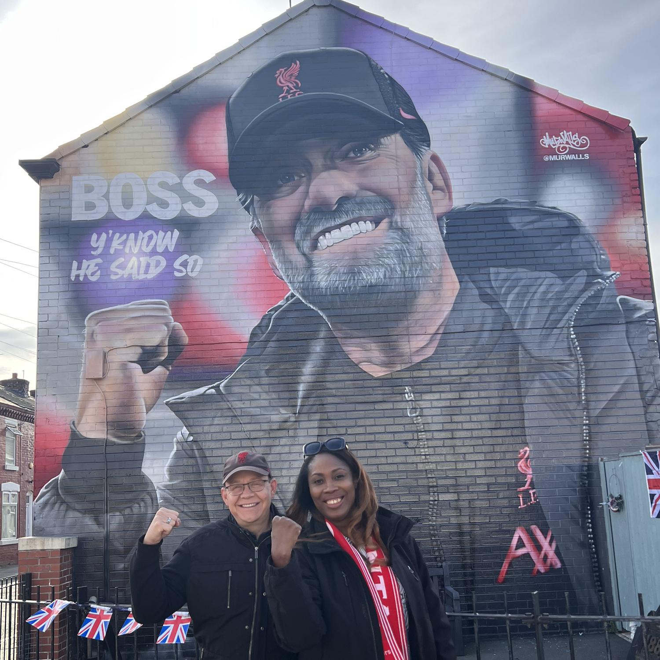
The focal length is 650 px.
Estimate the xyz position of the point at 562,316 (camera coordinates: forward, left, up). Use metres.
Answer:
(7.89, -2.83, 0.16)

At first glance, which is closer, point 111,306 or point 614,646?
point 614,646

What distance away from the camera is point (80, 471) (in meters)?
7.55

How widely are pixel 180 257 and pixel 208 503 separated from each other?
3.01 meters

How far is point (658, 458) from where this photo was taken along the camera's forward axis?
5648mm

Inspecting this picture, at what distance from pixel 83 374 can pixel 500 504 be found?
5150 millimetres

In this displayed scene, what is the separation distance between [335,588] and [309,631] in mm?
241

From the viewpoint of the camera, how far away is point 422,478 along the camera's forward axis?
295 inches

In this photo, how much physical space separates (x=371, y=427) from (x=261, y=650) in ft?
15.9

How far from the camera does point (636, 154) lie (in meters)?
8.54

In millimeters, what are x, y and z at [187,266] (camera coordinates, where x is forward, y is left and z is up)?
(8055, 1779, 792)

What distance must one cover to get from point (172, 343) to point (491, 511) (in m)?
4.26

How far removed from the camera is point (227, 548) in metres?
3.05

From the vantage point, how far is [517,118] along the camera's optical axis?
27.8ft

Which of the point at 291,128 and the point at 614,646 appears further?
the point at 291,128

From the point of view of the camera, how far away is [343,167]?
27.0 ft

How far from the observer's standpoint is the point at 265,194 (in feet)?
26.9

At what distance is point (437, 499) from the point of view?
745cm

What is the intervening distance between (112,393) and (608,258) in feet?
20.7

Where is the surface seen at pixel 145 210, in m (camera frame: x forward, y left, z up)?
(8.22, 2.34, 1.52)
